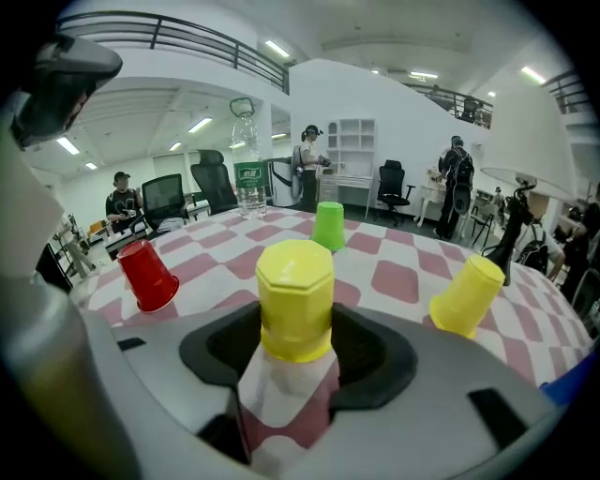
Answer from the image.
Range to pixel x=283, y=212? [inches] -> Pixel x=283, y=212 sits about 19.0 in away.
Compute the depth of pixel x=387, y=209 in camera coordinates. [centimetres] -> The depth is 266.5 cm.
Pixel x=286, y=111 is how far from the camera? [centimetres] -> Close to 280.3 cm.
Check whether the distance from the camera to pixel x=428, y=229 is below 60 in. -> Nope
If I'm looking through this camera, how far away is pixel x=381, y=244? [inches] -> Maybe 10.9 in.
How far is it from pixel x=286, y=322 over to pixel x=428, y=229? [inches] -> Looks like 127.9 in.
